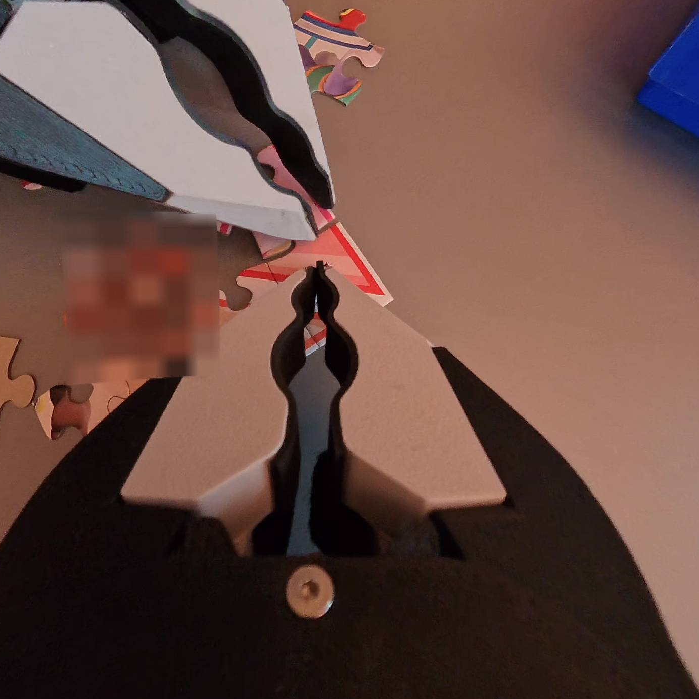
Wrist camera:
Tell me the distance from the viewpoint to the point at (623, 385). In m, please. The depth of the point at (623, 385) is 0.159 m.
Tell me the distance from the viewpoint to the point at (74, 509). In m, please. The depth of the point at (74, 509) is 0.061 m.
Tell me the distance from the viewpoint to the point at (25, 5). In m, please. The depth of the point at (25, 5) is 0.061 m.
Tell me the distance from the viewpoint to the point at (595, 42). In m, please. The depth of the point at (595, 42) is 0.174 m.
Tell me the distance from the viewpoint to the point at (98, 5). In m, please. The depth of the point at (98, 5) is 0.069 m.
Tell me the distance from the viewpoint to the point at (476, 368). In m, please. The depth of the point at (476, 368) is 0.155 m.
